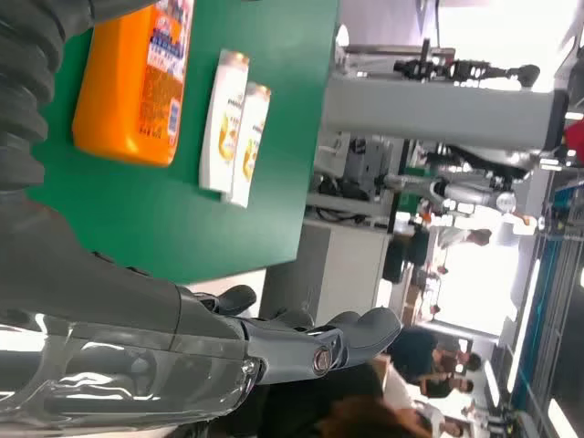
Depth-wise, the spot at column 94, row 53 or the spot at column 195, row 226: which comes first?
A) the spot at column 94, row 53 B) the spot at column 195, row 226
A
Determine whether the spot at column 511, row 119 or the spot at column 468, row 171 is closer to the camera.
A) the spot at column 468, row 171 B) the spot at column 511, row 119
B
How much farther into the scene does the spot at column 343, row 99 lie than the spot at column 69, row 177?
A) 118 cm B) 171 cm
A
